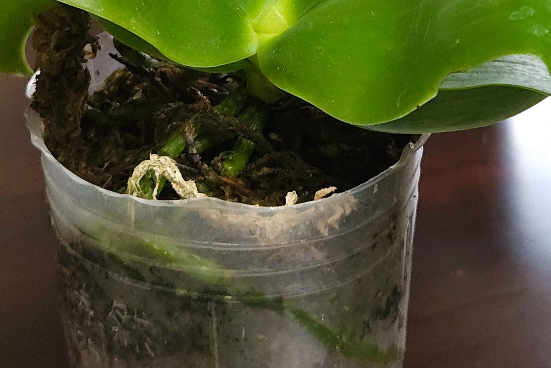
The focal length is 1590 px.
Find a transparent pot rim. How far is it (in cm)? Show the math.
Location: (206, 202)
Edges: (48, 164), (399, 171)
Span in pixels = sqrt((399 - 48)**2 + (171 - 164)**2) = 351 px
Physical span ~ 7.7 cm
Distance from the camera = focal length * physical span / span in pixels = 1590 * 7.7 / 351 = 34.9 cm
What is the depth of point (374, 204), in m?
0.342
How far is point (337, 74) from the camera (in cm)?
32.5
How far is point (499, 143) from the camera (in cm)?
53.3
